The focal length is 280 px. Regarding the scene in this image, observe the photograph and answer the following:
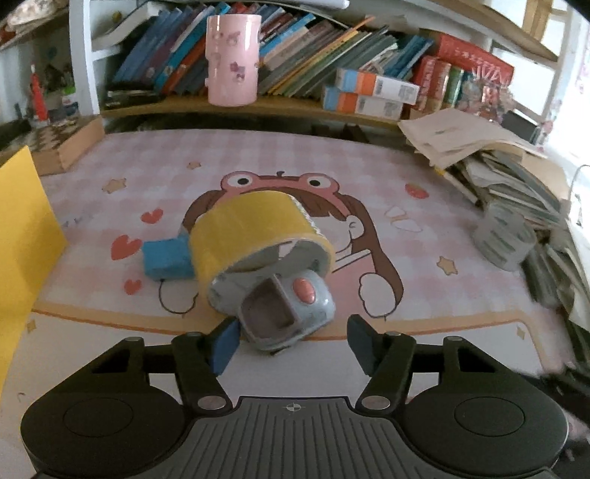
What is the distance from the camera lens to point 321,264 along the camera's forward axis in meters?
0.178

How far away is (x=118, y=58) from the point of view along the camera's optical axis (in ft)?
1.347

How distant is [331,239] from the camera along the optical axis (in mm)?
268

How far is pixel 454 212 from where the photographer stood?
337 mm

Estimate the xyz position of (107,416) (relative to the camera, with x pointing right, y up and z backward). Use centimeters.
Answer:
(-4.4, -4.1, -4.4)

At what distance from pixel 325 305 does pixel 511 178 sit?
34.8cm

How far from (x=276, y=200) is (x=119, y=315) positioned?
0.149 m

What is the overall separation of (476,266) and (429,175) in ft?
0.639

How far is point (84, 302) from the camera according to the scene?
0.180 metres

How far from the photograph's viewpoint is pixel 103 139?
0.405 meters

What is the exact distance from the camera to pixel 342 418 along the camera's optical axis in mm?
52

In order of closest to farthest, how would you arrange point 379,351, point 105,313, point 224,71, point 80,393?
point 80,393, point 379,351, point 105,313, point 224,71

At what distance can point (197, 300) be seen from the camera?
0.200 metres

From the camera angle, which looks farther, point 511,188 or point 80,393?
point 511,188

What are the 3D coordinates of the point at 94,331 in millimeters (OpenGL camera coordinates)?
(-154, -68, -165)

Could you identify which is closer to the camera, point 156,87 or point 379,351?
point 379,351

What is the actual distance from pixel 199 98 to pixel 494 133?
0.507m

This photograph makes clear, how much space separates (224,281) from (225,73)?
0.373m

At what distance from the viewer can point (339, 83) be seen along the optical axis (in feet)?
1.381

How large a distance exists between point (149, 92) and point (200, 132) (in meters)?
0.160

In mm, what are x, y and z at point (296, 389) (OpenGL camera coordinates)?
(1, -95, -161)

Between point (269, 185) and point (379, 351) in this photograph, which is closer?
point (379, 351)

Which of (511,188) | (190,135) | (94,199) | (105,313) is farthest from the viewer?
(190,135)
